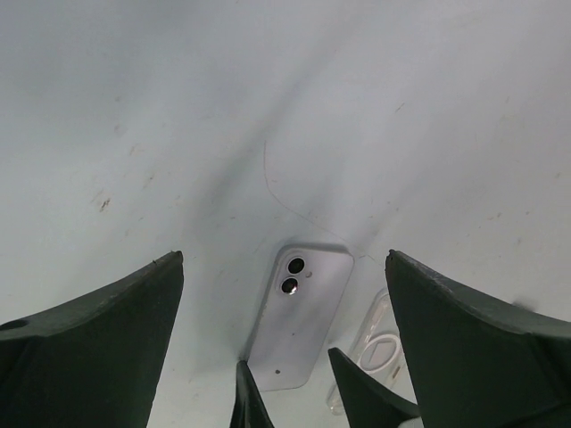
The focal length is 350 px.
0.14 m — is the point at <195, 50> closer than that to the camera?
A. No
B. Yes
A. No

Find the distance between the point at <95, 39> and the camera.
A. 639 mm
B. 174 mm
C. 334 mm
B. 174 mm

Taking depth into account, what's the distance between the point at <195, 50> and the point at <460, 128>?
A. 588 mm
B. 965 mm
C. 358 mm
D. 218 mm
D. 218 mm

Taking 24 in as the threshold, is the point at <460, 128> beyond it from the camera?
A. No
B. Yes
A. No

